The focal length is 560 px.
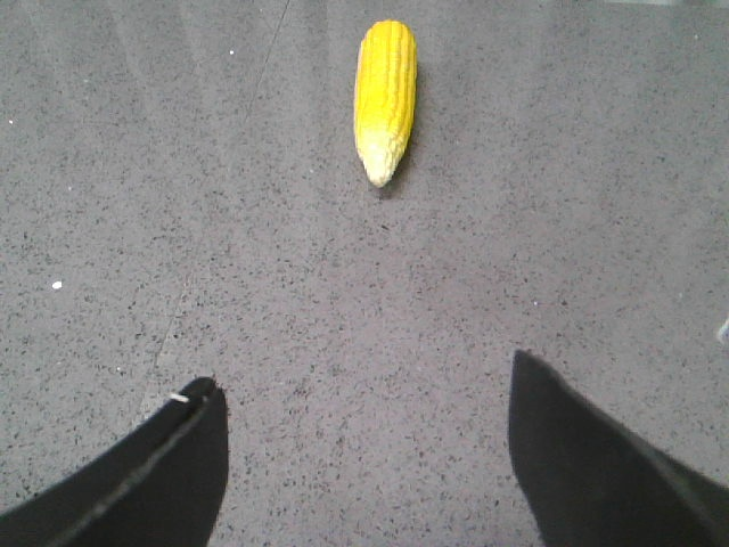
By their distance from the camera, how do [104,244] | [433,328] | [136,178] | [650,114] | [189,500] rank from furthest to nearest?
[650,114]
[136,178]
[104,244]
[433,328]
[189,500]

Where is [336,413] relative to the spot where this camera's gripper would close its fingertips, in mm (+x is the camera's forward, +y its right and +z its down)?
(182, -16, 49)

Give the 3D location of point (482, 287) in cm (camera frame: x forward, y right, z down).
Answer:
(35.4, 7.7, 1.7)

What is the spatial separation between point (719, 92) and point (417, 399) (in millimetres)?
414

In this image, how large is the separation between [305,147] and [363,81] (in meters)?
0.07

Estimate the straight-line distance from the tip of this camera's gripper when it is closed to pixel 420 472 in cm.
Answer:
17.9

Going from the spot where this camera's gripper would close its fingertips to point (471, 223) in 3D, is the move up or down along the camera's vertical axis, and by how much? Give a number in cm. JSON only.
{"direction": "up", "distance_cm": 5.7}

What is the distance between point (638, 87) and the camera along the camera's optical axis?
50.6cm

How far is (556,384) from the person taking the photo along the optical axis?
4.07 inches

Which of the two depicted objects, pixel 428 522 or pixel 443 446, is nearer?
pixel 428 522

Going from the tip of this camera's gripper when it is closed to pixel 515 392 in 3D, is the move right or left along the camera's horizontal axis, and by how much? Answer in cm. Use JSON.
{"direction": "right", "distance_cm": 2.9}

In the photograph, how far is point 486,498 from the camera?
0.888ft

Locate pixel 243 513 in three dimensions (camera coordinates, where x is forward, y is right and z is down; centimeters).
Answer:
(26.6, -5.5, 11.9)

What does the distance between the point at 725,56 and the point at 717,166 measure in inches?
7.19

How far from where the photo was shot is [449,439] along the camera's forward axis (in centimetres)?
29.0

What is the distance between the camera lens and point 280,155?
0.44 metres

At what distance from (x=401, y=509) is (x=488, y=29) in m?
0.48

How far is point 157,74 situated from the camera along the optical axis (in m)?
0.52

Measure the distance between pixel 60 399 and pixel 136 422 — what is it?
4.5cm

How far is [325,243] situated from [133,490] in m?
0.31

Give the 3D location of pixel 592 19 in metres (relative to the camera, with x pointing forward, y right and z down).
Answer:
(0.589, 0.241, -0.250)

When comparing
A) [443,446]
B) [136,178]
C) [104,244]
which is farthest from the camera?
[136,178]

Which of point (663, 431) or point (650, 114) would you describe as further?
point (650, 114)

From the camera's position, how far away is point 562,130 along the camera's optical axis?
0.46 metres

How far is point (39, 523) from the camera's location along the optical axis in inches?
2.63

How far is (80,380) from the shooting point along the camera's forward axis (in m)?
0.31
